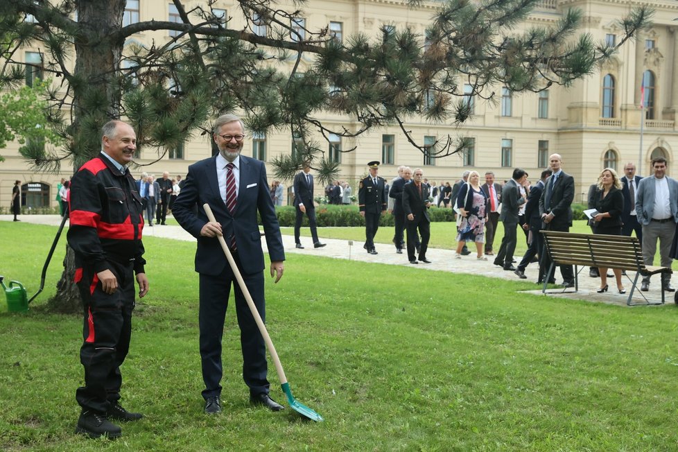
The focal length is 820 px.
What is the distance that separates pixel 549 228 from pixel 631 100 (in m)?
45.4

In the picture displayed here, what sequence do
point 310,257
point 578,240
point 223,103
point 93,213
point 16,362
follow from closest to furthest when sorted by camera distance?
point 93,213, point 16,362, point 223,103, point 578,240, point 310,257

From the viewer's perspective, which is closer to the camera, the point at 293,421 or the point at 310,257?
the point at 293,421

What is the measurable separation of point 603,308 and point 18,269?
871 centimetres

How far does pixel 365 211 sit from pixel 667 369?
10996mm

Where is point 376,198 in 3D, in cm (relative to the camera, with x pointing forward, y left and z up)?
(1734, -80, 58)

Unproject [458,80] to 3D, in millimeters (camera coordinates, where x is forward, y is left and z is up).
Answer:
(8547, -1247, 1522)

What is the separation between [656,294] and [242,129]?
784 cm

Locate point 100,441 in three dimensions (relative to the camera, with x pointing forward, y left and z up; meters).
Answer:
(4.73, 1.38, -1.24)

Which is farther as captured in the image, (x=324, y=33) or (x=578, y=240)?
(x=578, y=240)

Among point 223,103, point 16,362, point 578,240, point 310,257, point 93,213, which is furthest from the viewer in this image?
point 310,257

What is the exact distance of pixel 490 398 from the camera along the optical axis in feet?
18.8

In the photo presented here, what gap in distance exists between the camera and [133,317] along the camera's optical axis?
8.59 m

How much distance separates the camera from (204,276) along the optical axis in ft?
17.6

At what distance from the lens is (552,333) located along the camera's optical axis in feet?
26.7

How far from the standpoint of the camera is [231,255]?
5141 millimetres

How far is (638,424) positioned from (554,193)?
711 cm

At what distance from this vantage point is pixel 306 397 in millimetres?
5727

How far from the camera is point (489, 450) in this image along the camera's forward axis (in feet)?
15.4

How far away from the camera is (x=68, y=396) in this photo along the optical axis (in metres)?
5.64

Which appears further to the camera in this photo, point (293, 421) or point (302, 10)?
point (302, 10)

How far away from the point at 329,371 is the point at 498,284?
20.1 feet

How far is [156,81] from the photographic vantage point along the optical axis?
287 inches
